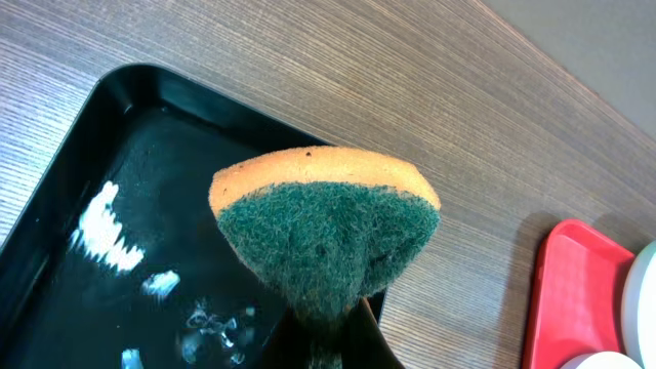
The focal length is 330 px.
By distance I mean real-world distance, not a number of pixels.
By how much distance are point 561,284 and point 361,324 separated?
1.127ft

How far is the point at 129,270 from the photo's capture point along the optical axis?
18.6cm

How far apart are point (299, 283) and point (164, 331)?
153mm

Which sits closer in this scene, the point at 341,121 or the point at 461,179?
the point at 341,121

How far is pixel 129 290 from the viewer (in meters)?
0.18

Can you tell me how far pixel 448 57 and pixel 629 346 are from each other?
13.28 inches

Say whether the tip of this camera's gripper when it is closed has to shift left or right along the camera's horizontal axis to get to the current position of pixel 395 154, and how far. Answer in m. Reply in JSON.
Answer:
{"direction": "right", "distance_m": 0.055}

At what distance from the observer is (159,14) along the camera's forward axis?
21.7 centimetres

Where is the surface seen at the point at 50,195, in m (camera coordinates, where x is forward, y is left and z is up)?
(0.153, 0.130, -0.005)

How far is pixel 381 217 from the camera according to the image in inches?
3.00

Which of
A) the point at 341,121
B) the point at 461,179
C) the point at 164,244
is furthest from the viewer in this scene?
the point at 461,179

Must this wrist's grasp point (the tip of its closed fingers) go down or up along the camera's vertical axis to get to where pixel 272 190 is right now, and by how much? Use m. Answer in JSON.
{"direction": "up", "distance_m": 0.033}

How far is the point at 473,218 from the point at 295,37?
8.43 inches

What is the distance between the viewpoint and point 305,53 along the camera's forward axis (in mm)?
256

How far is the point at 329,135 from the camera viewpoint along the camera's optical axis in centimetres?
25.2

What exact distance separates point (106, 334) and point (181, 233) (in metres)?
0.07

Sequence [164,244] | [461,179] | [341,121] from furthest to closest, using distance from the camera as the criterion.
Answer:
[461,179] → [341,121] → [164,244]

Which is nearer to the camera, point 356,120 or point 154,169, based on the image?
point 154,169

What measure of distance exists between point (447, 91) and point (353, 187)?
272 millimetres

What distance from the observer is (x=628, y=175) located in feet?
1.33

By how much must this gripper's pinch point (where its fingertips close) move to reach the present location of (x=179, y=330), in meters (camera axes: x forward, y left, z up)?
(0.096, 0.085, -0.050)

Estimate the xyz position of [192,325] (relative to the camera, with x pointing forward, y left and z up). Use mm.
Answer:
(194, 80, -82)

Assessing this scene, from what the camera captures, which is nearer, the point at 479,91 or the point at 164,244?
the point at 164,244

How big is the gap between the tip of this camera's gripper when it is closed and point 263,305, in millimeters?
130

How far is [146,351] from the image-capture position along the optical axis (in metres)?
0.18

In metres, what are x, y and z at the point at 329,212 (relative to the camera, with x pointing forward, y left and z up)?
(0.074, 0.000, -0.006)

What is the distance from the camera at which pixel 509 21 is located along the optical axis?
36.2cm
